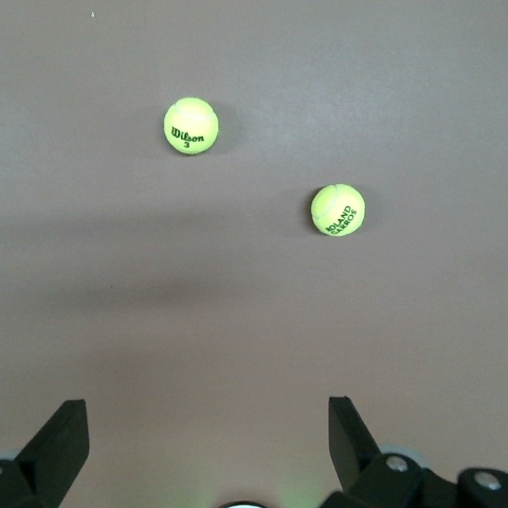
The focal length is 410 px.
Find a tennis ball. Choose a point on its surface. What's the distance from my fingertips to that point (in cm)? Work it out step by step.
Where the fingertips would meet: pixel (208, 404), depth: about 16.4 cm
Tennis ball: pixel (192, 122), depth: about 48.9 cm
Forward = object depth - fingertip depth = 48.9 - 16.4 = 32.5 cm
Right of the fingertips: about -4.1 cm
Down from the fingertips: about -21.9 cm
Total distance = sqrt(forward^2 + right^2 + down^2) = sqrt(32.5^2 + (-4.1)^2 + (-21.9)^2) = 39.4 cm
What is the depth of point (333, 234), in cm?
53.5
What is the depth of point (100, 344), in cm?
62.2
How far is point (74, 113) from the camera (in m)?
0.543
